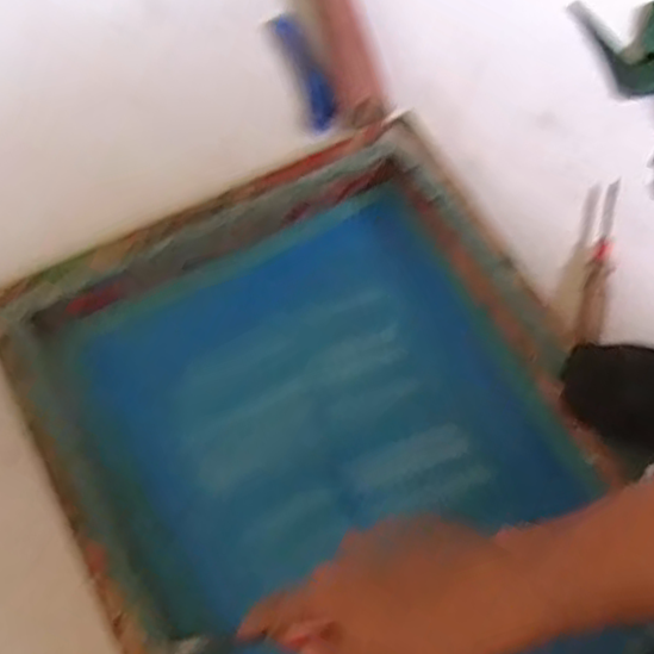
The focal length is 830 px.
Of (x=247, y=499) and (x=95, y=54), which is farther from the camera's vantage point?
(x=95, y=54)

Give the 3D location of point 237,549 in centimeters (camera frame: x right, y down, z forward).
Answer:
(-5.9, 14.8, 55.7)

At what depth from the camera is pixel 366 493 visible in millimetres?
584

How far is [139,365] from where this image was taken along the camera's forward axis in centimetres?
59.8

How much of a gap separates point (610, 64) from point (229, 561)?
543 millimetres

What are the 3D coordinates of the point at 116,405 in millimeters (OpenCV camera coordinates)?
(-146, 54, 584)

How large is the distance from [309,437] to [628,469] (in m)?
0.223

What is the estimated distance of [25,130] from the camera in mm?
707

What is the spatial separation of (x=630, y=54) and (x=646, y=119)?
8.4 centimetres

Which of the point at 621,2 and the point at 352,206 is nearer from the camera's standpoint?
the point at 352,206

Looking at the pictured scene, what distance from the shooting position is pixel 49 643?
1.791ft

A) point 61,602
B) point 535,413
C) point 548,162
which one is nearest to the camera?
point 61,602

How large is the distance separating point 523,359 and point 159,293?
27.4 cm

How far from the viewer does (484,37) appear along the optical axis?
0.773 metres

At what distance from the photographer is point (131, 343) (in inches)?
23.70

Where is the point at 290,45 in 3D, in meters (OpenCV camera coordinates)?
(-0.032, -0.247, 0.729)

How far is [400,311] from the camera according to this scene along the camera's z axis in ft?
2.070

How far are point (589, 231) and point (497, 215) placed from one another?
79 mm

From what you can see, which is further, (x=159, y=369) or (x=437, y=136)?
(x=437, y=136)

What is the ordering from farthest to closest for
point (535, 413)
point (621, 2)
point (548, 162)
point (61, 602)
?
point (621, 2) > point (548, 162) > point (535, 413) > point (61, 602)

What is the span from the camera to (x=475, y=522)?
58.0 centimetres

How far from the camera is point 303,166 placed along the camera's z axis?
0.672 metres

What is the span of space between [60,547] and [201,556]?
97mm
